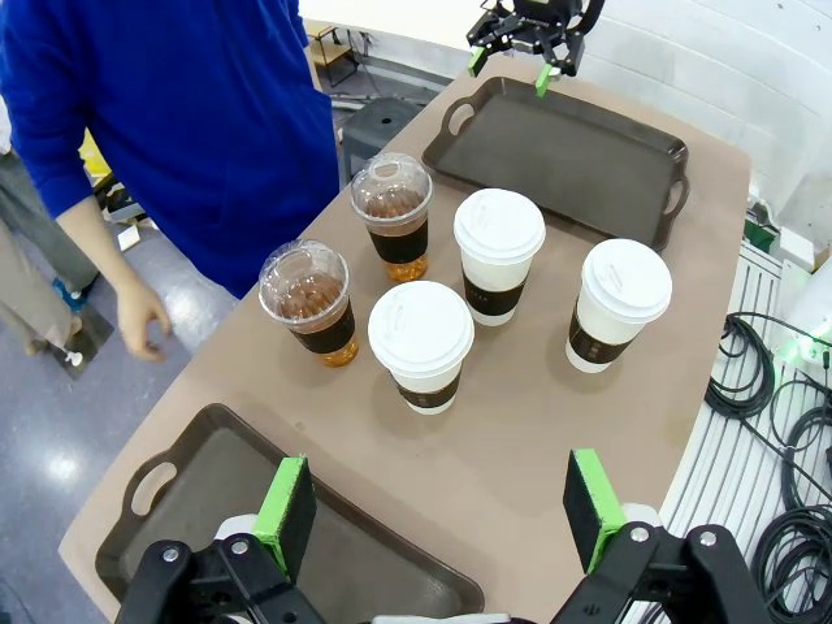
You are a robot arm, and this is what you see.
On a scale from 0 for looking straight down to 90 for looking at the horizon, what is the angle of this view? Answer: Roughly 30°
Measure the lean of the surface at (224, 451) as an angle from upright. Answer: Roughly 89°
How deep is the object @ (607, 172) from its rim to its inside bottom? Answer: Roughly 2.2cm
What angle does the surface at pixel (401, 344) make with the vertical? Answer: Roughly 82°
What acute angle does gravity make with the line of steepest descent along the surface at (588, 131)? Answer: Roughly 88°
